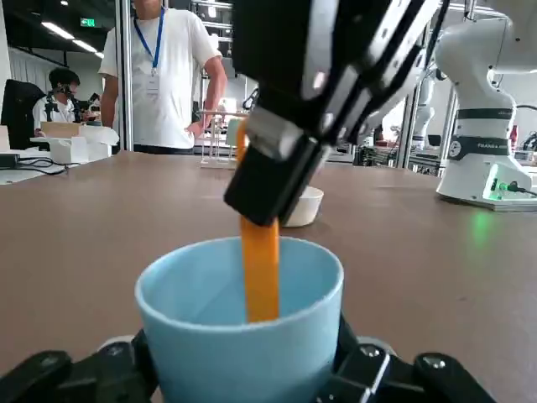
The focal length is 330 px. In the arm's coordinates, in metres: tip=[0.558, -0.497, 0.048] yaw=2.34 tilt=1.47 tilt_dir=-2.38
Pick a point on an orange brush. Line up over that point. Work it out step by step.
Orange brush: at (259, 269)
Going straight down, the gripper lands at: (248, 401)
Gap right in the picture ≈ 0.004 m
Gap up in the picture ≈ -0.018 m (measured parallel to the ground, though from here the point appears above the landing spot)
Picture right, in the arm's axes = (cos(yaw), sin(yaw)) = (cos(2.34), sin(2.34)) = (-0.696, 0.718)
Picture up, in the arm's axes = (-sin(yaw), cos(yaw)) = (-0.718, -0.696)
Move = gap right * picture right + gap up * picture up = 0.004 * (-0.696, 0.718) + (-0.018) * (-0.718, -0.696) = (0.010, 0.015) m
Goal = tip + move = (0.558, -0.497) + (0.010, 0.015) = (0.568, -0.482) m
Length of the move = sqrt(0.010^2 + 0.015^2) = 0.018 m
Already lined up (within 0.02 m)? 0.018 < 0.02, so yes
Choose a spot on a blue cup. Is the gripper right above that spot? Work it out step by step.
Blue cup: at (239, 336)
Going straight down, the gripper lands at: (248, 401)
Gap right in the picture ≈ 0.000 m
Gap up in the picture ≈ -0.067 m (measured parallel to the ground, though from here the point appears above the landing spot)
Picture right, in the arm's axes = (cos(yaw), sin(yaw)) = (cos(2.34), sin(2.34)) = (-0.696, 0.718)
Picture up, in the arm's axes = (-sin(yaw), cos(yaw)) = (-0.718, -0.696)
Move = gap right * picture right + gap up * picture up = 0.000 * (-0.696, 0.718) + (-0.067) * (-0.718, -0.696) = (0.048, 0.047) m
Goal = tip + move = (0.558, -0.497) + (0.048, 0.047) = (0.606, -0.450) m
Length of the move = sqrt(0.048^2 + 0.047^2) = 0.067 m
Lined up (within 0.02 m)? 0.067 >= 0.02, so no
